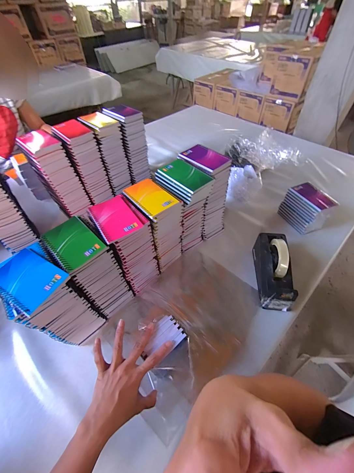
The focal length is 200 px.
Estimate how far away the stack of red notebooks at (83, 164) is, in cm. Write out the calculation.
Endpoints: (67, 121), (109, 199)
True size ≈ 32.2 cm
Size in the image = √((109 - 67)² + (199 - 121)²) = 89 px
Distance = focal length × true size / size in the image = 200 × 32.2 / 89 = 72.4 cm
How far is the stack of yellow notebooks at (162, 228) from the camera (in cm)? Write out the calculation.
Endpoints: (141, 180), (179, 256)
True size ≈ 24.3 cm
Size in the image = √((179 - 141)² + (256 - 180)²) = 85 px
Distance = focal length × true size / size in the image = 200 × 24.3 / 85 = 57.2 cm
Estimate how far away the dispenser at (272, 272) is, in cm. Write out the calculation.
Endpoints: (269, 233), (281, 311)
True size ≈ 22.0 cm
Size in the image = √((281 - 269)² + (311 - 233)²) = 79 px
Distance = focal length × true size / size in the image = 200 × 22.0 / 79 = 55.7 cm
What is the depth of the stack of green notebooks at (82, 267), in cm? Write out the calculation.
Endpoints: (58, 225), (123, 306)
True size ≈ 25.3 cm
Size in the image = √((123 - 58)² + (306 - 225)²) = 104 px
Distance = focal length × true size / size in the image = 200 × 25.3 / 104 = 48.7 cm
